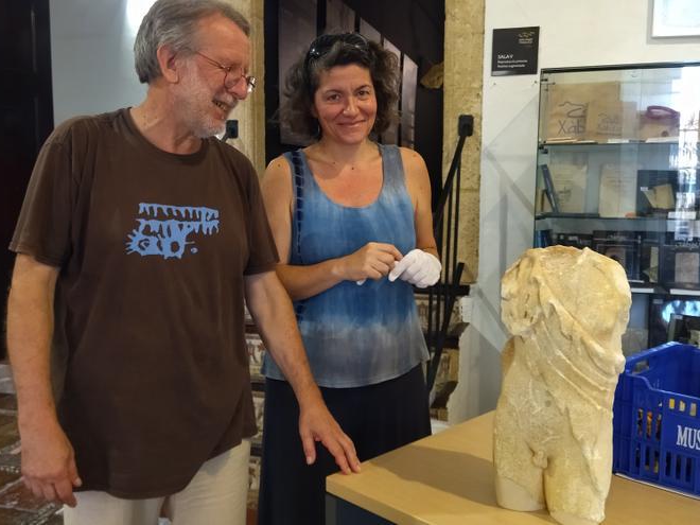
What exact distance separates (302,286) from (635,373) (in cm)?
75

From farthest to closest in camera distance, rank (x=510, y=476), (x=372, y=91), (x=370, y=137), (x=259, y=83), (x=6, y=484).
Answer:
(x=259, y=83) > (x=6, y=484) > (x=370, y=137) > (x=372, y=91) > (x=510, y=476)

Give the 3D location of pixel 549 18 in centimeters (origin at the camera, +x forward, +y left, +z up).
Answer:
(349, -101, 123)

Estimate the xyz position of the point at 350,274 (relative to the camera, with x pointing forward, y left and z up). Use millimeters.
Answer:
(1557, -1, -26)

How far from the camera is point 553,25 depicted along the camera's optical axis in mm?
3487

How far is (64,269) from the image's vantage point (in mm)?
1313

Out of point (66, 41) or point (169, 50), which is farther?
point (66, 41)

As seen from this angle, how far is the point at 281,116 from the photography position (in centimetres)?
185

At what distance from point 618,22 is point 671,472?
2.77m

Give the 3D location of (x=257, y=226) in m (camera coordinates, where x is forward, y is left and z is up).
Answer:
(1.54, 0.21, 0.08)

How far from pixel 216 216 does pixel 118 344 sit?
0.32 m

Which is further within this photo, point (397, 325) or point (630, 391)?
point (397, 325)

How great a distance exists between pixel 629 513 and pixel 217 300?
33.3 inches

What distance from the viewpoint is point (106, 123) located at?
1.35m

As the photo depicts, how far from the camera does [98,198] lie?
4.22 ft

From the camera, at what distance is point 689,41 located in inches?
130

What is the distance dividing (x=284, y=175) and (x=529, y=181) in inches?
87.7

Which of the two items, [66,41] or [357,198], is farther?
[66,41]

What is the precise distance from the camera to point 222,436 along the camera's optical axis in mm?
1446

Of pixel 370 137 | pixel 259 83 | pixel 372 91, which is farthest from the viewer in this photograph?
pixel 259 83

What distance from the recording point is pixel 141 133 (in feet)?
4.48

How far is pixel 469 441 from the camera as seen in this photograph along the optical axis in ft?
4.72

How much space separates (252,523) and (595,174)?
225 cm
